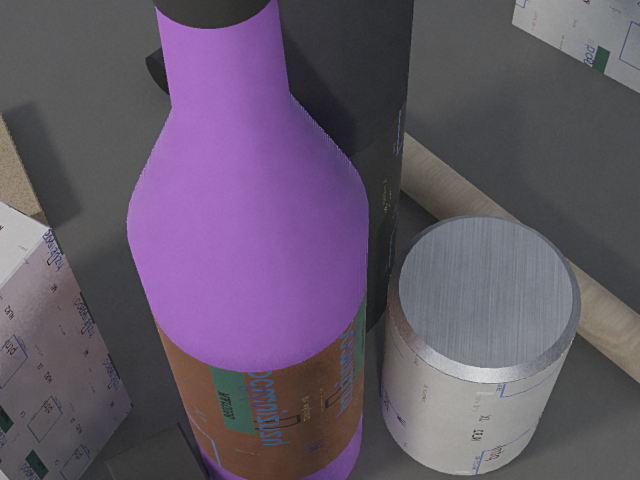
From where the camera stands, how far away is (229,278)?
0.961ft

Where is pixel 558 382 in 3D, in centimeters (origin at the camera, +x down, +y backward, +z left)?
(6.8, -49.0, -11.4)

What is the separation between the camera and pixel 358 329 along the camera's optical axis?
0.36 meters

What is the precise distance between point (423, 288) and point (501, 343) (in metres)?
0.04

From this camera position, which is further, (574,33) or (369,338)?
(574,33)

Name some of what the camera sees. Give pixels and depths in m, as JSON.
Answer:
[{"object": "can", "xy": [474, 341], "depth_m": 0.381}]

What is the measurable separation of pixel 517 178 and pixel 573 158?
3.4 cm

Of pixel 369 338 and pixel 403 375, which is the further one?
pixel 369 338

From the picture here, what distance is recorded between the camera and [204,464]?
1.549ft

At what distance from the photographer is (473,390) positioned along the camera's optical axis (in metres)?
0.38

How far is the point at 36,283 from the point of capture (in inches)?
14.18

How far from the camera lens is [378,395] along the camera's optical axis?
488 millimetres

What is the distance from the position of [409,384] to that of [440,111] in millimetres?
216

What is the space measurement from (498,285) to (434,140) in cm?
18.9

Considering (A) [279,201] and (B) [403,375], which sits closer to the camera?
(A) [279,201]

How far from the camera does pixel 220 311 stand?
0.986 feet

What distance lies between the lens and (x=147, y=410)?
487mm

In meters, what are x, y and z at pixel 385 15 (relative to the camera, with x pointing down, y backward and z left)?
(-0.071, -0.323, -0.021)
